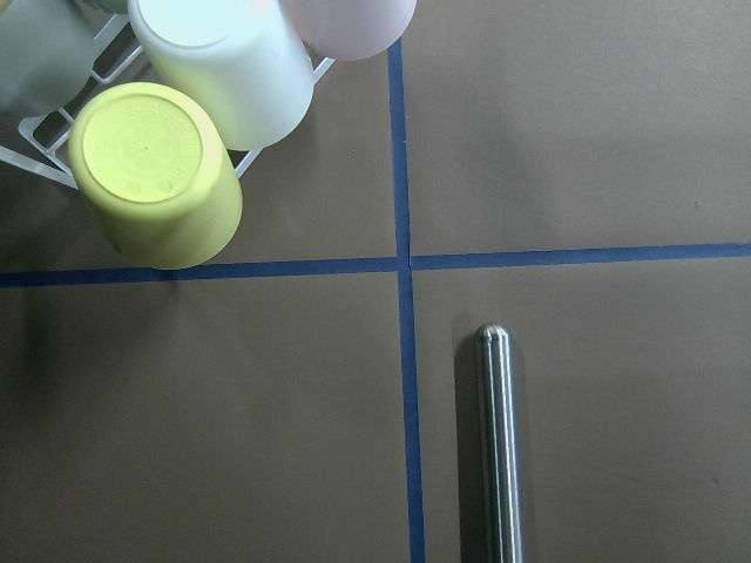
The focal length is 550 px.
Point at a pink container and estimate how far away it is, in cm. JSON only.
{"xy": [345, 29], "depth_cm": 27.2}
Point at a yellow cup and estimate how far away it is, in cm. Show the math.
Location: (155, 176)
Edges: (88, 206), (222, 145)
Size in the image = sqrt((222 - 88)^2 + (206 - 145)^2) = 147 px
Physical size ≈ 5.8 cm
Distance from the camera = focal length * physical size / size in the image = 550 * 5.8 / 147 = 21.7 cm
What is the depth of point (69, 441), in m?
0.360
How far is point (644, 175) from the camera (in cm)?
37.8
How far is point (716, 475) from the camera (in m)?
0.372
